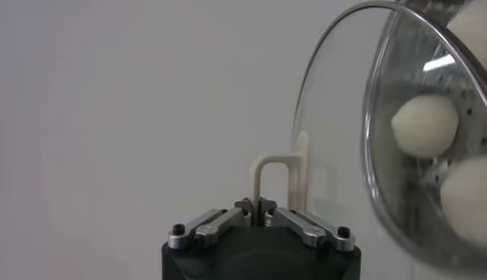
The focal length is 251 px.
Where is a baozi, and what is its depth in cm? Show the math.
Position in the image: (424, 125)
Endpoints: (405, 104), (448, 147)
Size in the image = √((448 − 405)² + (147 − 104)²) = 61 px
True size ≈ 6.7 cm
Depth = focal length × true size ÷ size in the image = 251 × 6.7 ÷ 61 = 27.6 cm
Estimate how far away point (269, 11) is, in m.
0.536
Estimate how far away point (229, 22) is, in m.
0.543
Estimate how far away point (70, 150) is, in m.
0.560
